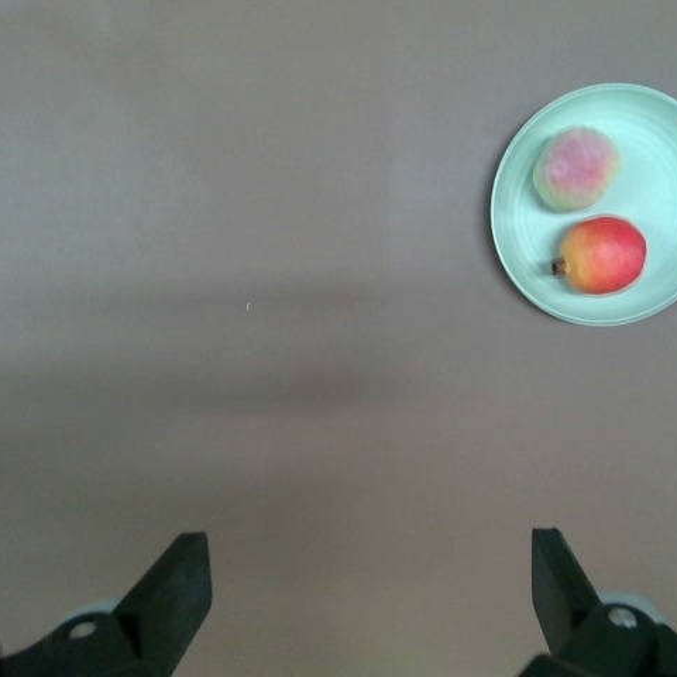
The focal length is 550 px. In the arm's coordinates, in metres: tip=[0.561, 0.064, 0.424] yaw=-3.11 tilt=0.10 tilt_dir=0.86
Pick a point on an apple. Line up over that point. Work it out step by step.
Apple: at (602, 250)
Where the gripper would land: (418, 323)
Error right in the picture: about 0.168 m
Error up in the picture: about 0.076 m
Picture right, in the arm's axes = (cos(yaw), sin(yaw)) = (cos(-3.11), sin(-3.11)) = (-1.000, -0.032)
Picture up, in the arm's axes = (-sin(yaw), cos(yaw)) = (0.032, -1.000)
Move = error right * picture right + error up * picture up = 0.168 * (-1.000, -0.032) + 0.076 * (0.032, -1.000) = (-0.166, -0.081) m
Target = tip + move = (0.561, 0.064) + (-0.166, -0.081) = (0.395, -0.017) m
Length of the move = sqrt((-0.166)^2 + (-0.081)^2) = 0.185 m
Lined up before the move (within 0.02 m)? 0.185 >= 0.02, so no
